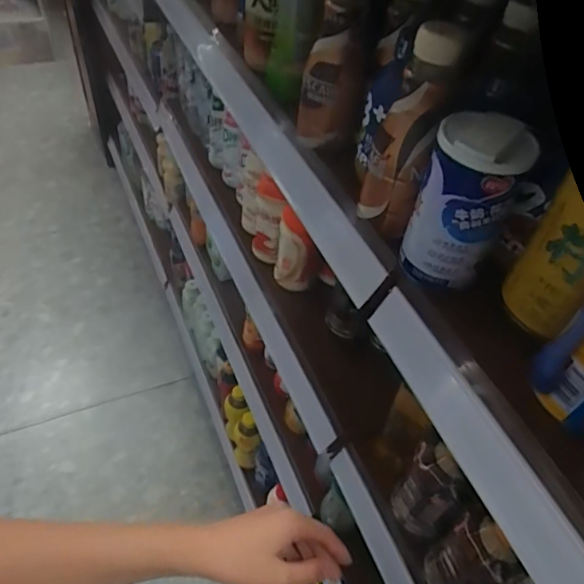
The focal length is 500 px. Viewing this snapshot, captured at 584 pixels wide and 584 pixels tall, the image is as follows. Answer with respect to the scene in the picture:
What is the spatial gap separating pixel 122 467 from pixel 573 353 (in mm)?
1412

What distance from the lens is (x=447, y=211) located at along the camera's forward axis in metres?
0.342

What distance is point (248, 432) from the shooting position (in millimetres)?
1121

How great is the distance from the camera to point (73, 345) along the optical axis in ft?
5.946

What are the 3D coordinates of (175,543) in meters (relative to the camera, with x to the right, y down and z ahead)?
(-0.091, 0.197, 0.389)

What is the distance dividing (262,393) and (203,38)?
0.717 metres

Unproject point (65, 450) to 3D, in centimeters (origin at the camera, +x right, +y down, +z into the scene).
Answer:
(-67.1, 46.8, 147.1)

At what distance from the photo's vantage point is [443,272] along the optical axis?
14.92 inches

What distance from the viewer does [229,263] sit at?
1.199 meters

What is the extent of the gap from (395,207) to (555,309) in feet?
0.467

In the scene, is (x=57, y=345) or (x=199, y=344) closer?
(x=199, y=344)

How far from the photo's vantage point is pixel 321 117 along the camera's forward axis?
1.570 ft

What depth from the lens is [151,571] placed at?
0.383 metres

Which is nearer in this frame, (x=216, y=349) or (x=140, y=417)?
(x=216, y=349)

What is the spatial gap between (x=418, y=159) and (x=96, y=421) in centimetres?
146.0

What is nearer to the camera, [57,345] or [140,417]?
[140,417]

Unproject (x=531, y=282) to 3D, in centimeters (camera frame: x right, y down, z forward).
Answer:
(16.2, -0.7, 33.7)

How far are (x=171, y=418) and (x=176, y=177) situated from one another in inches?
28.91

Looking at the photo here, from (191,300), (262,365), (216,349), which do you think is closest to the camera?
(262,365)

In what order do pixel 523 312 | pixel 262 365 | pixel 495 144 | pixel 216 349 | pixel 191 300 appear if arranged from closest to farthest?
pixel 495 144 < pixel 523 312 < pixel 262 365 < pixel 216 349 < pixel 191 300

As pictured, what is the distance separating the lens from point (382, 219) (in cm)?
41.8

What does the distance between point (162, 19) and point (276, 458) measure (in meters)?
0.988

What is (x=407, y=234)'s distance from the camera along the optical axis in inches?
15.41
